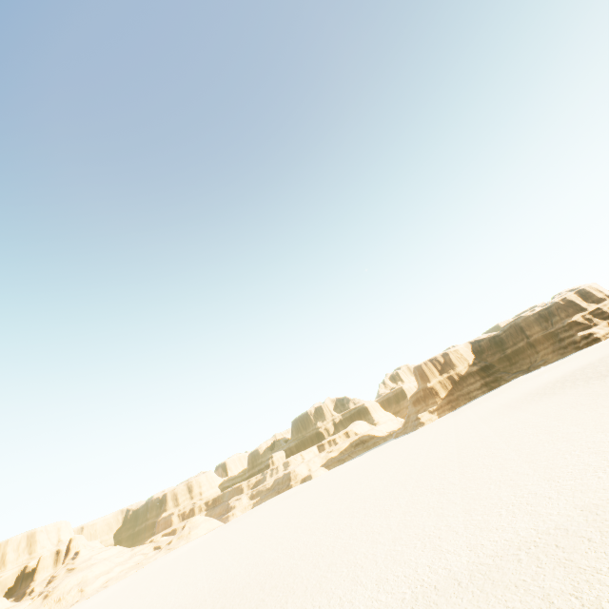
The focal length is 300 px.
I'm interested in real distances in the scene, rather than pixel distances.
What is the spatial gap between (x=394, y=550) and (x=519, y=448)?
1151cm

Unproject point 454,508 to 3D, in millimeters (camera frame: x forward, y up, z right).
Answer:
(14852, -9955, 7310)

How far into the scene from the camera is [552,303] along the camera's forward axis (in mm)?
77562

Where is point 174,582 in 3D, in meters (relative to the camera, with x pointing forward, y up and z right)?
(32.97, -30.14, -14.06)

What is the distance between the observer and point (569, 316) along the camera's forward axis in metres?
73.9

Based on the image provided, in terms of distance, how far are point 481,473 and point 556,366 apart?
60060 mm

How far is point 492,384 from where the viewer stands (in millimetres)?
78562

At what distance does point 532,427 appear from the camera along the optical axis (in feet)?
75.7

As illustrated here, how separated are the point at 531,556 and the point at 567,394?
91.3ft

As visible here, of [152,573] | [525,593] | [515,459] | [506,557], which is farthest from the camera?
[152,573]

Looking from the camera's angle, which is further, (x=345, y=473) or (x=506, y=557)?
(x=345, y=473)

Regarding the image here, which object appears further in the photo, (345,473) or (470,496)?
(345,473)

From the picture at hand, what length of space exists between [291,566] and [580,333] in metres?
82.6

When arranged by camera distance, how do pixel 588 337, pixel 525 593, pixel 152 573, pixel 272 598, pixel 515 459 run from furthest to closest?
pixel 588 337, pixel 152 573, pixel 515 459, pixel 272 598, pixel 525 593

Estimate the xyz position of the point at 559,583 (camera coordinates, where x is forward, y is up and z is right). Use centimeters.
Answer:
(714, -655, 599)

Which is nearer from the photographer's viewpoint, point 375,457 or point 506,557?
point 506,557

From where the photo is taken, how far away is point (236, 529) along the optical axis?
188ft

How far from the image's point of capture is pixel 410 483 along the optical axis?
80.4ft

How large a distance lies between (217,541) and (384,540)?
5076 centimetres

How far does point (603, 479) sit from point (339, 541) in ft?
46.7

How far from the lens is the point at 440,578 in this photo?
9.72 m

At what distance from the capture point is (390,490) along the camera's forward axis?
25.7 m

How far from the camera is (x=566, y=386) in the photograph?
33.6m
